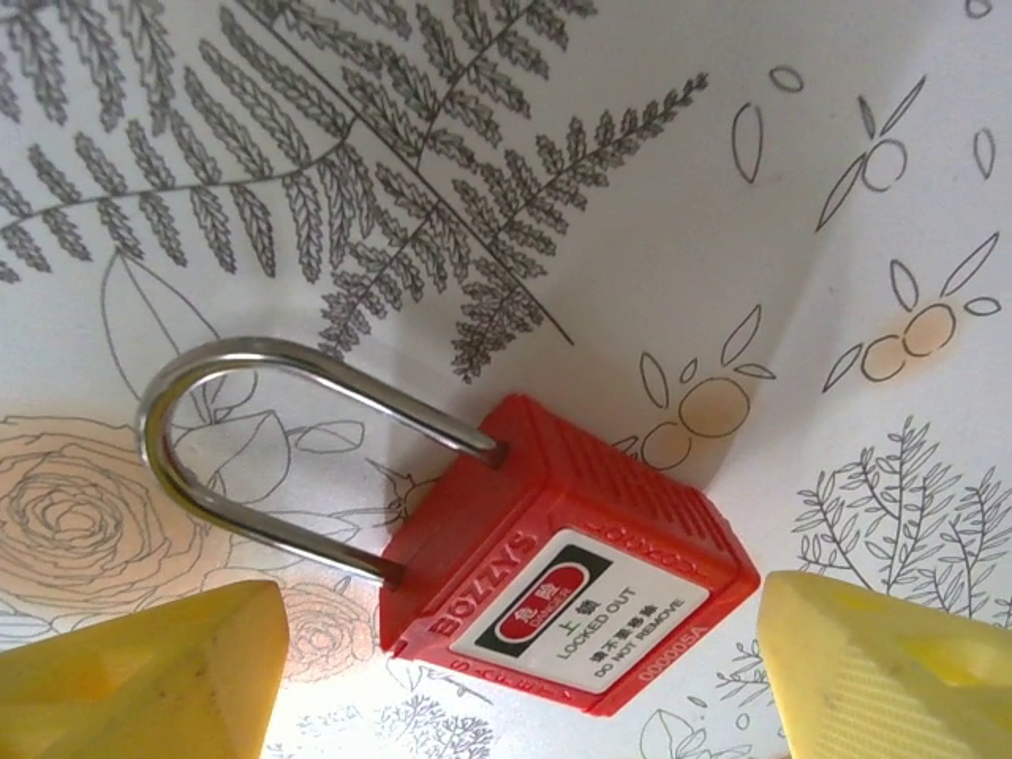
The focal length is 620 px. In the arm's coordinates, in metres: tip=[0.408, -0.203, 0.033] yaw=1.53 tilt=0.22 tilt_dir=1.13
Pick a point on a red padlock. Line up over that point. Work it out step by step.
Red padlock: at (562, 585)
Where the gripper would land: (523, 605)
Error right in the picture ≈ 0.005 m
Error up in the picture ≈ 0.008 m
Picture right, in the arm's axes = (cos(yaw), sin(yaw)) = (cos(1.53), sin(1.53)) = (0.041, 0.999)
Picture up, in the arm's axes = (-sin(yaw), cos(yaw)) = (-0.999, 0.041)
Move = error right × picture right + error up × picture up = 0.005 × (0.041, 0.999) + 0.008 × (-0.999, 0.041) = (-0.008, 0.005) m
Target = tip + move = (0.408, -0.203) + (-0.008, 0.005) = (0.400, -0.198) m
Length of the move = √((-0.008)² + 0.005²) = 0.009 m
Lined up to begin with (within 0.02 m)? 0.009 < 0.02, so yes
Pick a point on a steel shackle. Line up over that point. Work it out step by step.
Steel shackle: at (279, 539)
Where the gripper would land: (523, 605)
Error right in the picture ≈ -0.035 m
Error up in the picture ≈ 0.009 m
Picture right, in the arm's axes = (cos(yaw), sin(yaw)) = (cos(1.53), sin(1.53)) = (0.041, 0.999)
Picture up, in the arm's axes = (-sin(yaw), cos(yaw)) = (-0.999, 0.041)
Move = error right × picture right + error up × picture up = -0.035 × (0.041, 0.999) + 0.009 × (-0.999, 0.041) = (-0.010, -0.035) m
Target = tip + move = (0.408, -0.203) + (-0.010, -0.035) = (0.398, -0.238) m
Length of the move = √((-0.010)² + (-0.035)²) = 0.036 m
Lined up to begin with (within 0.02 m)? 0.036 ≥ 0.02, so no
